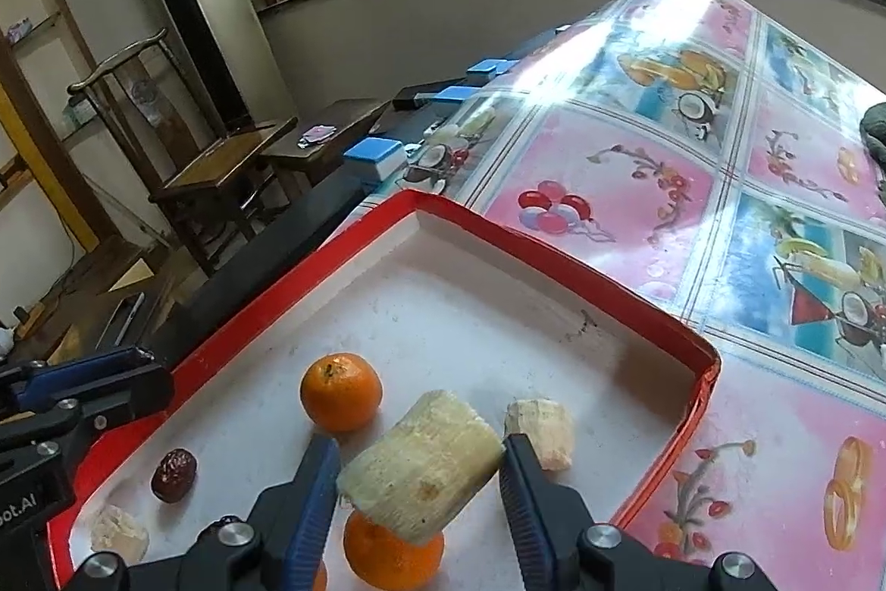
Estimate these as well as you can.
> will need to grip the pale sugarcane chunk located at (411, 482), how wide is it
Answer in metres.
0.035 m
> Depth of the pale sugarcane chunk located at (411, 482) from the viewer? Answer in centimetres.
10.3 cm
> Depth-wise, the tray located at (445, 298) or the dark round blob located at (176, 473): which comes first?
the dark round blob
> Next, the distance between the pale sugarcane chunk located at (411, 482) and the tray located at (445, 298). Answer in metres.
0.156 m
